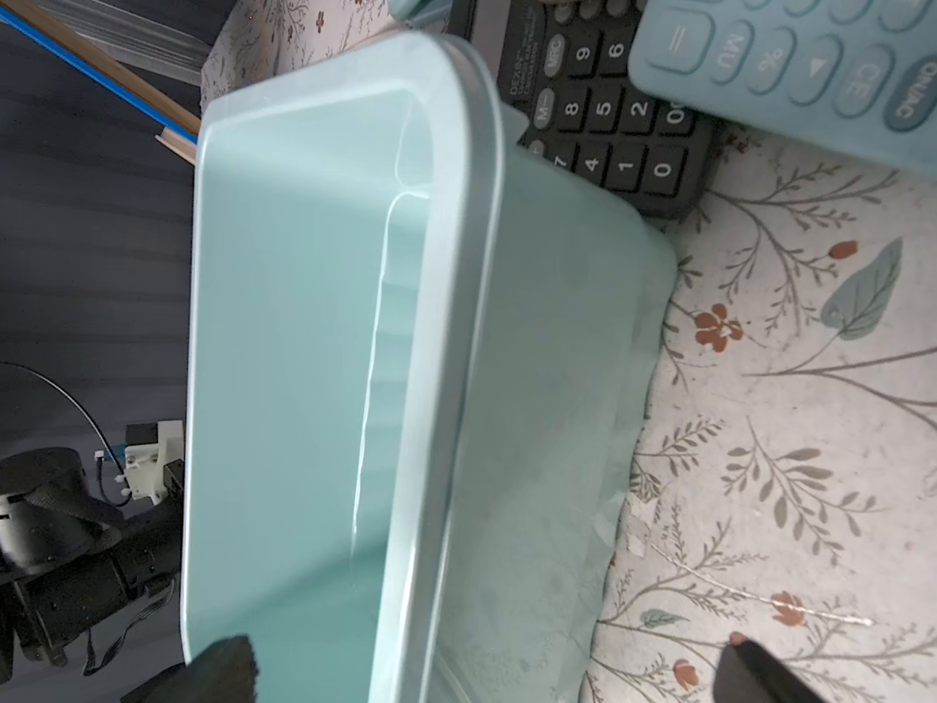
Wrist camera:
[request] If the gripper travels 30 cm the way it's pointing, do its fingertips pass the point level with the black calculator at (x=634, y=142)?
[reply] Yep
[request] in the photo, which way should the gripper shift sideways to get out of the way of the black calculator at (x=634, y=142)?
[reply] left
